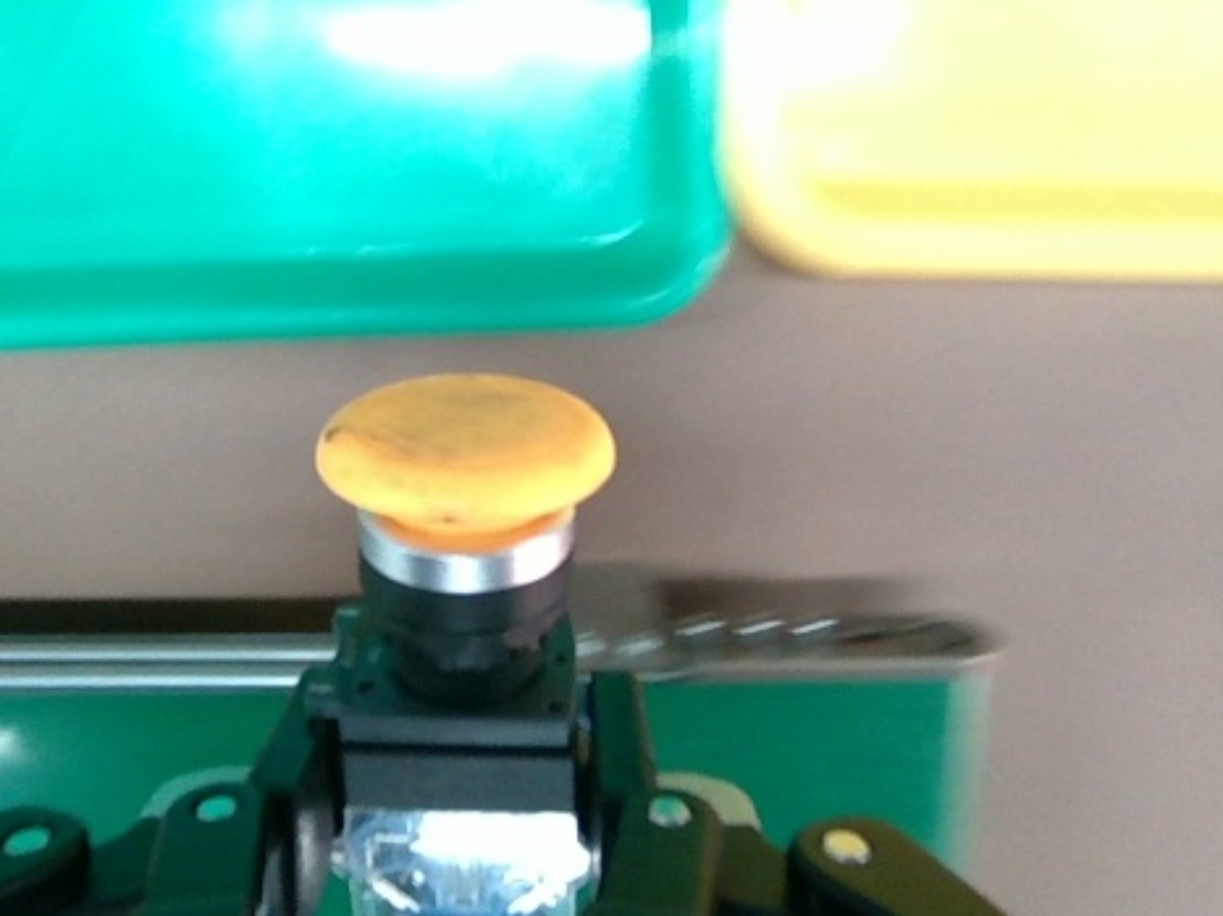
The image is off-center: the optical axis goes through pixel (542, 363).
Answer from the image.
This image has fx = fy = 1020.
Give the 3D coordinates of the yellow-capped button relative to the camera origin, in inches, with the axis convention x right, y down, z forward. -0.4, 0.5, 5.2
